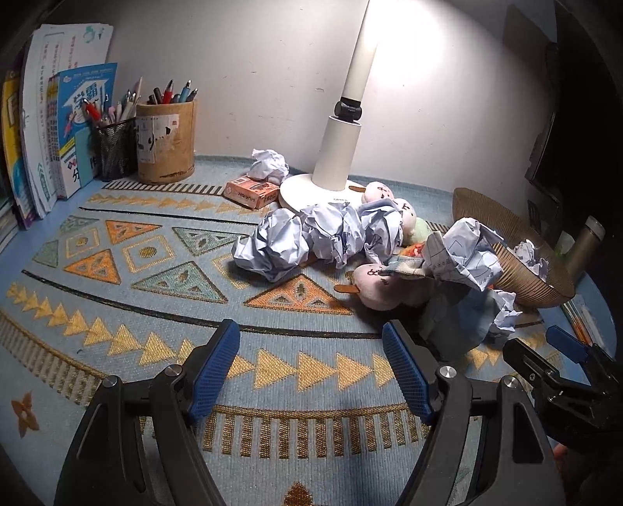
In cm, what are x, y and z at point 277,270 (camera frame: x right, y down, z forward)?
(-2.5, 0.8, 18.9)

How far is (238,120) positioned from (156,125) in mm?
136

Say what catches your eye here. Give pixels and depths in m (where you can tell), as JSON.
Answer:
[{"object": "patterned mat", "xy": [155, 280], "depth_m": 0.170}, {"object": "bowl", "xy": [517, 268]}]

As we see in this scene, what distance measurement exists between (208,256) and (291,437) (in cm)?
16.3

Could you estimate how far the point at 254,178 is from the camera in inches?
11.54

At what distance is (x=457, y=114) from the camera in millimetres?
310

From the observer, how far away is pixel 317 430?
0.115 metres

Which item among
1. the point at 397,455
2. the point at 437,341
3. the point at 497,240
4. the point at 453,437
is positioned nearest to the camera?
the point at 453,437

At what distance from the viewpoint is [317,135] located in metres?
0.348

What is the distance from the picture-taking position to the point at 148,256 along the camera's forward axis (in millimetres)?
188

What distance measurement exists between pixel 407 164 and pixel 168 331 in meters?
0.426

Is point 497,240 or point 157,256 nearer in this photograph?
point 497,240

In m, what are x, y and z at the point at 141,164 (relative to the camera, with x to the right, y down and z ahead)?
(-0.242, -0.139, 0.265)

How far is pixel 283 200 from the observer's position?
280 millimetres

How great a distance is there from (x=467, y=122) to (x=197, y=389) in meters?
0.512

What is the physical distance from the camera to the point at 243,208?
0.276 m

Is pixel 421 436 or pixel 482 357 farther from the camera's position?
pixel 482 357

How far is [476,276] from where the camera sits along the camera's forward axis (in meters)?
0.126
